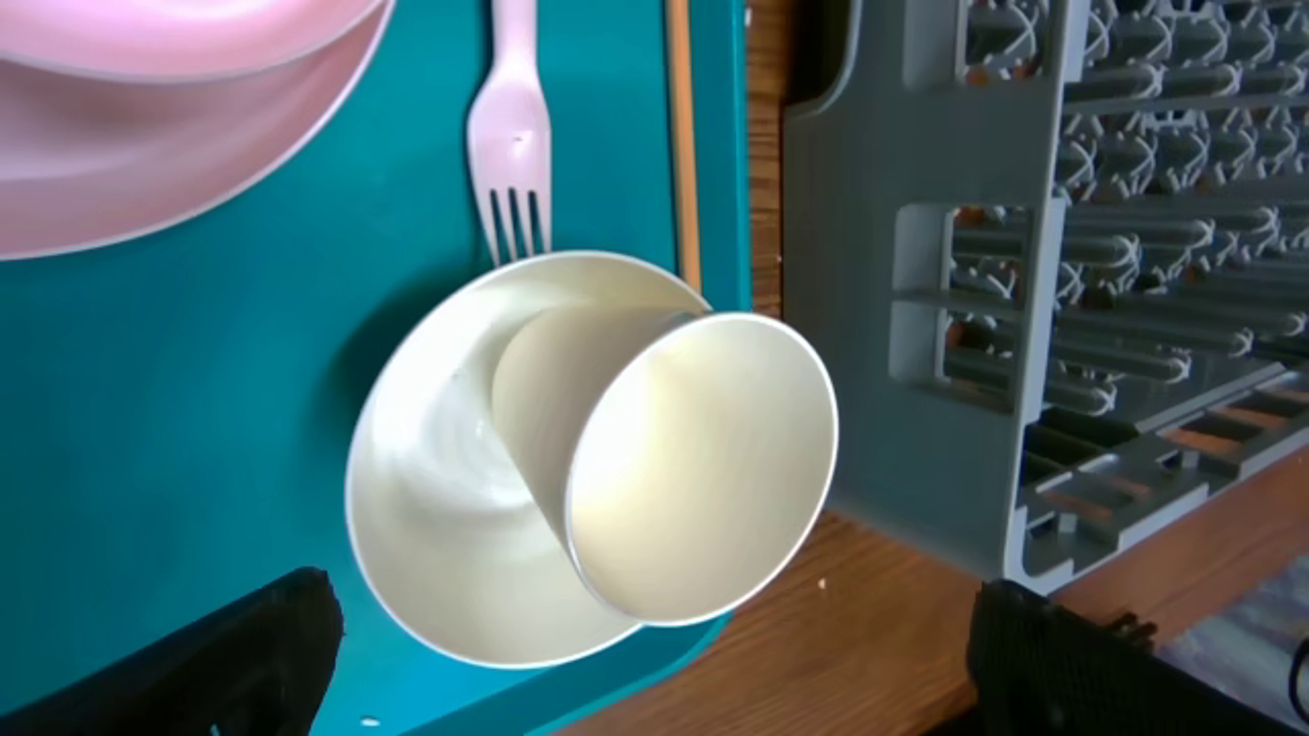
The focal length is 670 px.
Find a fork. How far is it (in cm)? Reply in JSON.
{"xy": [512, 115], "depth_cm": 19.1}
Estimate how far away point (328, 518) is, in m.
0.199
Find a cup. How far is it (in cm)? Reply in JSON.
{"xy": [665, 407], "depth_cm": 20.9}
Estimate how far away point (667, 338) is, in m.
0.140
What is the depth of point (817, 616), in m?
0.324
